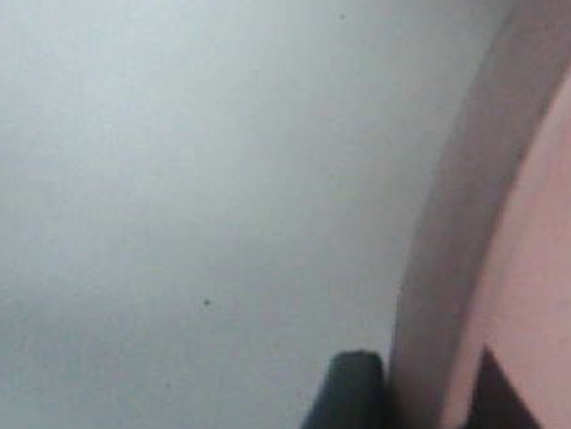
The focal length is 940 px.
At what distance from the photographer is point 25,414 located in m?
0.203

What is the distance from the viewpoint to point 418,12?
203mm

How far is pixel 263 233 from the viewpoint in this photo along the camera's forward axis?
0.208 metres

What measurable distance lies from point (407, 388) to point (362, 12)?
0.115 m

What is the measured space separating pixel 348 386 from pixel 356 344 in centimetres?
12.8

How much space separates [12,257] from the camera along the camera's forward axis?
7.48 inches

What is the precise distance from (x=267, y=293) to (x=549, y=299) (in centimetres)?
10.4

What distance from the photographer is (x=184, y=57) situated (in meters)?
0.186

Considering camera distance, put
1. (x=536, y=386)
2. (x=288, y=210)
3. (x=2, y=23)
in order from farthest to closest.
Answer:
(x=288, y=210), (x=2, y=23), (x=536, y=386)

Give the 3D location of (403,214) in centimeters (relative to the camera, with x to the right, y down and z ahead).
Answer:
(2.8, 0.0, 22.1)

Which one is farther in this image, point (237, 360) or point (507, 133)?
point (237, 360)

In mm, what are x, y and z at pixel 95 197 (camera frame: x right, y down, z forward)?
(-37, -3, 190)

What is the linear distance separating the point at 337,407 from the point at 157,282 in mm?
108

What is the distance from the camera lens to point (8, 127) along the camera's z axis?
18.0cm

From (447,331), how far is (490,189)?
0.015 m

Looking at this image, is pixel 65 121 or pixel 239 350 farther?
pixel 239 350

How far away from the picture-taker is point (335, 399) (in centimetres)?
10.1

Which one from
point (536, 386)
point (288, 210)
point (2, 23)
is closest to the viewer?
point (536, 386)

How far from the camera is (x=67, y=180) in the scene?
187 mm

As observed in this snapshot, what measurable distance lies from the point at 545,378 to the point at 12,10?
112 mm

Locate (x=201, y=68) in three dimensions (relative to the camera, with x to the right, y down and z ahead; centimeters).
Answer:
(-1.6, -2.9, 18.9)

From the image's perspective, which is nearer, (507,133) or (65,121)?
(507,133)

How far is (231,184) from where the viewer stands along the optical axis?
0.201 meters
